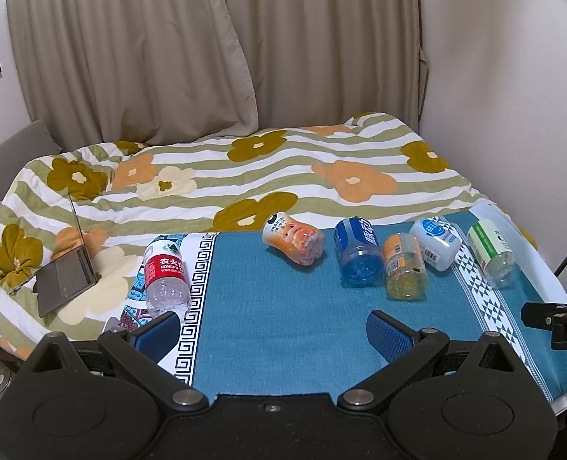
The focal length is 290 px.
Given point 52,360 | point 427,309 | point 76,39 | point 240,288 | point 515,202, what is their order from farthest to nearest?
1. point 76,39
2. point 515,202
3. point 240,288
4. point 427,309
5. point 52,360

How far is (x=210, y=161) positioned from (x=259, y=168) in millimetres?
267

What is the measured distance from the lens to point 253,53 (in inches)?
47.84

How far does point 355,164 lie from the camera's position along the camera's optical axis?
3.383 feet

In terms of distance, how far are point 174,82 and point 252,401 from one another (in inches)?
61.38

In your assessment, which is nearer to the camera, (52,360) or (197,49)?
(52,360)

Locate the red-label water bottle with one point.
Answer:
(164, 280)

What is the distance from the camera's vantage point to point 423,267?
1.160ft

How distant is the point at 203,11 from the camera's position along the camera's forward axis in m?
1.017

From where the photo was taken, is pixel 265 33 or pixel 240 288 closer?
pixel 240 288

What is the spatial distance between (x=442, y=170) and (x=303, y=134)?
1.943ft

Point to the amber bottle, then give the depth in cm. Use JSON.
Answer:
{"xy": [405, 267], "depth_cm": 35.2}

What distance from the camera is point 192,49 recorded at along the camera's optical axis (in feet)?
3.776

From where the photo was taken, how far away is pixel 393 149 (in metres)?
1.102

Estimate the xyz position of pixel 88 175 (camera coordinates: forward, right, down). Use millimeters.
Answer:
(1146, -926, -277)

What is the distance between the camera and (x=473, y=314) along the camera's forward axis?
0.342 m

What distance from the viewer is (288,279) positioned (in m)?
0.426

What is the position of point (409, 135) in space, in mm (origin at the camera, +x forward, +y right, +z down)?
(1134, 551, -417)

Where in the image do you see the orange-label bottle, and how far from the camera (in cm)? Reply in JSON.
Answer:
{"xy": [295, 240], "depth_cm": 41.4}

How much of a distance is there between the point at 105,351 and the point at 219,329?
0.306m

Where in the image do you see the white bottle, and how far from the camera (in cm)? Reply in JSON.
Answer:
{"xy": [437, 243], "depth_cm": 38.9}

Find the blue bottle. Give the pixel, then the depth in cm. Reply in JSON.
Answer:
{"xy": [358, 252], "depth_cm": 37.6}
